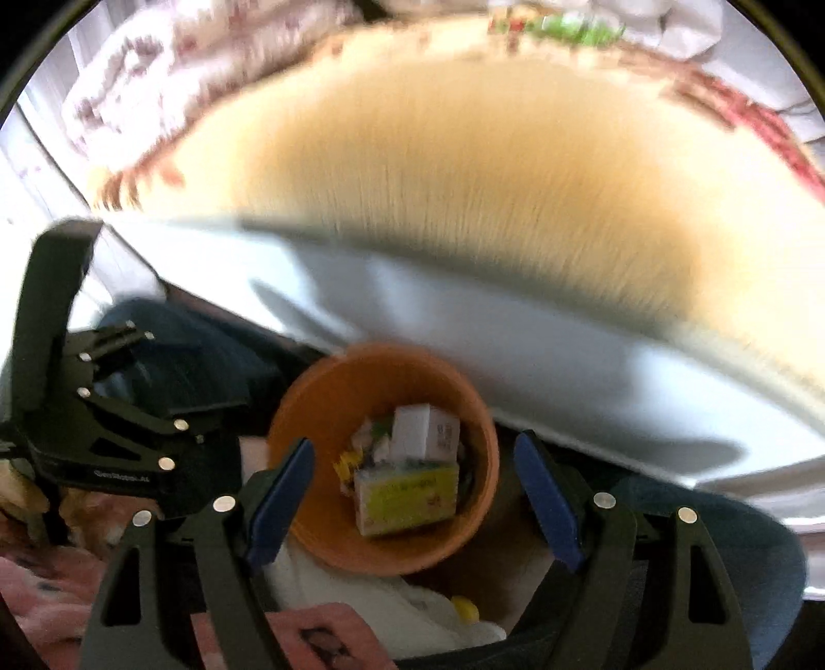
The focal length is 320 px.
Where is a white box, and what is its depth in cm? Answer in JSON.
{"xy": [425, 431], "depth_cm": 35.4}
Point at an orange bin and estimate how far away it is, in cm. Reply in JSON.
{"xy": [353, 387], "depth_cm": 38.5}
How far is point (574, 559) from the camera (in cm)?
6.0
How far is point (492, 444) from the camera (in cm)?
27.3
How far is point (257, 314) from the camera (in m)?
0.570
